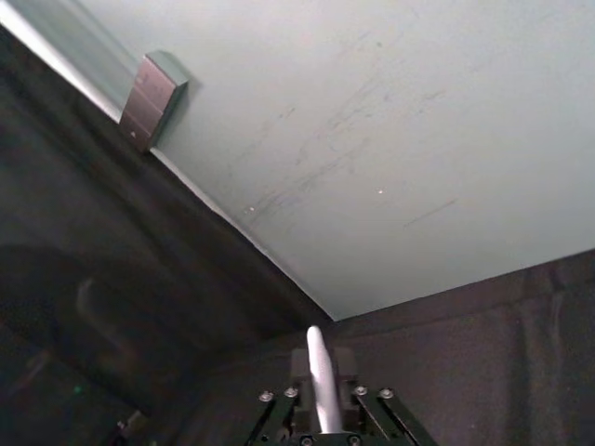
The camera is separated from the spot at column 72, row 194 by 88.2 cm.
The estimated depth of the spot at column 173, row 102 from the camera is 80.8 cm.
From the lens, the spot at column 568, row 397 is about 24.7 cm away.
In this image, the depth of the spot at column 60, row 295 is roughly 84.0 cm.
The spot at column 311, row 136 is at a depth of 72.8 cm.
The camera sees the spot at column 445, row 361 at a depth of 34.3 cm.
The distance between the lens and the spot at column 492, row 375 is 29.8 cm.
